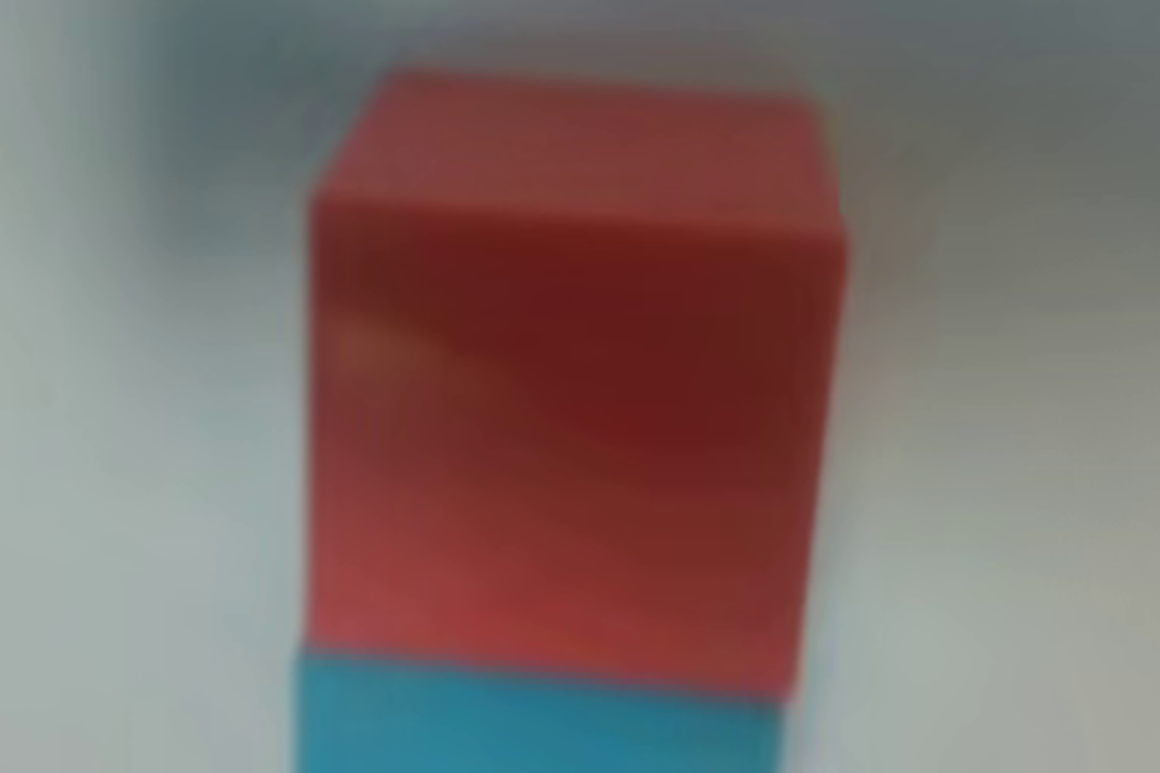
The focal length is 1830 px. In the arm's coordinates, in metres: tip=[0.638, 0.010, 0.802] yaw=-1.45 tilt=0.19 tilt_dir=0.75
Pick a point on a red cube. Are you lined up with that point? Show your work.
Red cube: pixel (578, 349)
Spot straight below the gripper: (541, 460)
Gap right in the picture ≈ 0.003 m
Gap up in the picture ≈ 0.010 m
Picture right, in the arm's axes = (cos(yaw), sin(yaw)) = (cos(-1.45), sin(-1.45)) = (0.121, -0.993)
Picture up, in the arm's axes = (-sin(yaw), cos(yaw)) = (0.993, 0.121)
Move = gap right × picture right + gap up × picture up = 0.003 × (0.121, -0.993) + 0.010 × (0.993, 0.121) = (0.010, -0.002) m
Target = tip + move = (0.638, 0.010) + (0.010, -0.002) = (0.648, 0.008) m
Distance to move = √(0.010² + (-0.002)²) = 0.010 m
Lined up (within 0.02 m)? 0.010 < 0.02, so yes
